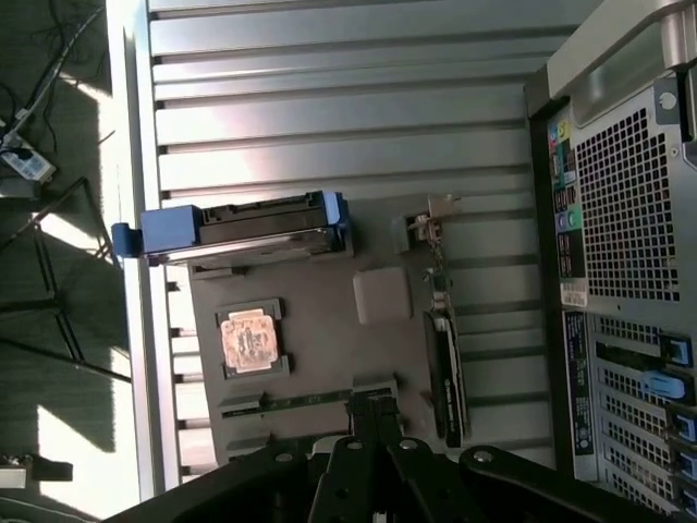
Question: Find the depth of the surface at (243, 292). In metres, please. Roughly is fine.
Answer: Its depth is about 0.36 metres.

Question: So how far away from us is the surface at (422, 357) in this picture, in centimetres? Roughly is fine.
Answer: The surface at (422, 357) sits about 36 centimetres away.

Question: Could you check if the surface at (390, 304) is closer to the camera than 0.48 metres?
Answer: Yes

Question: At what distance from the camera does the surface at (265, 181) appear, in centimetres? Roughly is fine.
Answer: About 37 centimetres.

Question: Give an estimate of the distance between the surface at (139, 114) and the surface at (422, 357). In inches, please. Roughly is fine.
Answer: I'd say 13 inches.

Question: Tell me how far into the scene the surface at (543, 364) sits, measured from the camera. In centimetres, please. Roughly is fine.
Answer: Approximately 37 centimetres.

